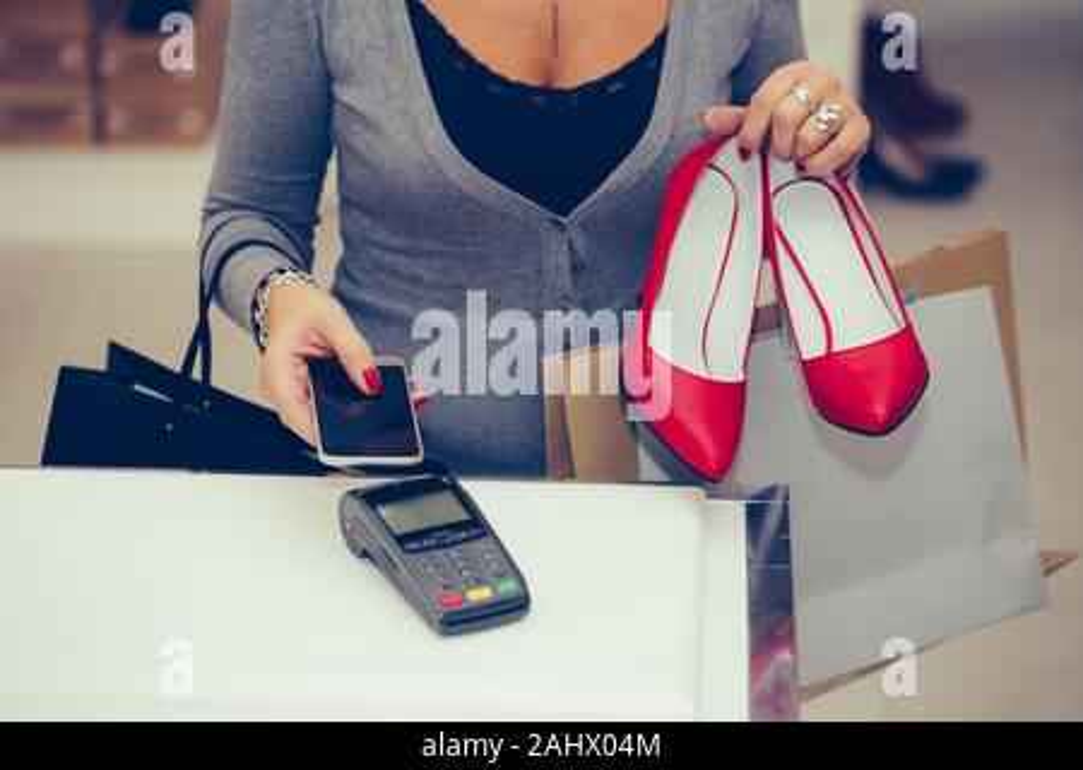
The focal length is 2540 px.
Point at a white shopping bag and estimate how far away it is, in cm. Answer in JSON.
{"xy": [896, 496], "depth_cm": 187.4}
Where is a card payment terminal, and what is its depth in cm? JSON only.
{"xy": [436, 552], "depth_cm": 167.2}
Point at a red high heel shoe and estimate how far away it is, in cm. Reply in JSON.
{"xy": [701, 306], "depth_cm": 195.7}
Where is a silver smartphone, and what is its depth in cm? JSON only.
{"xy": [364, 417], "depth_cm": 176.8}
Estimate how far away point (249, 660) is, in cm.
160.9
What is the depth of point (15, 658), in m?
1.612
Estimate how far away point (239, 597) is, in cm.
167.0
